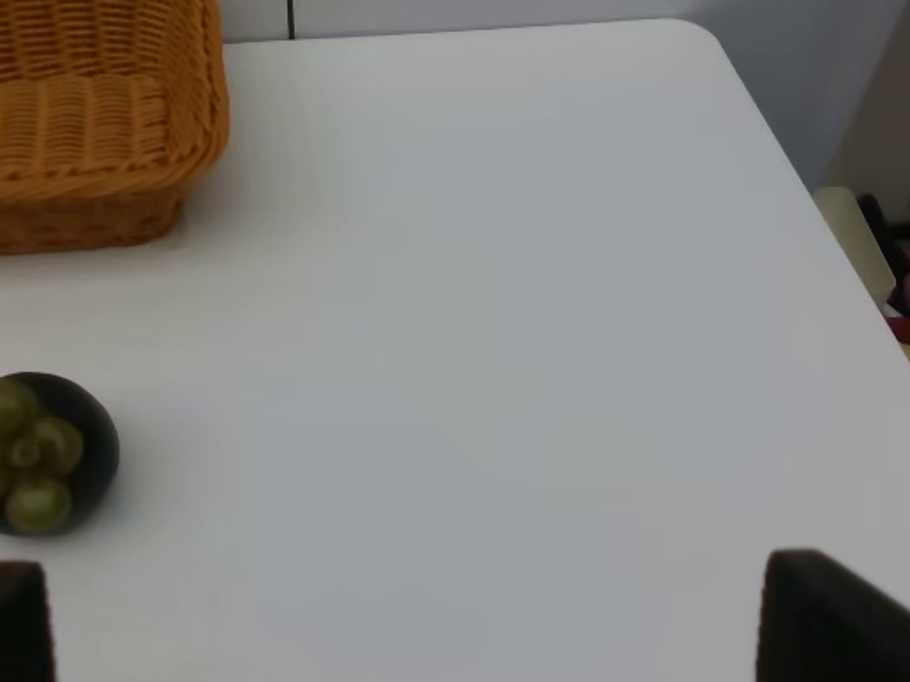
the mangosteen at pixel (32, 455) lateral offset: Left by 13 cm.
the mangosteen at pixel (32, 455) z-depth: 39 cm.
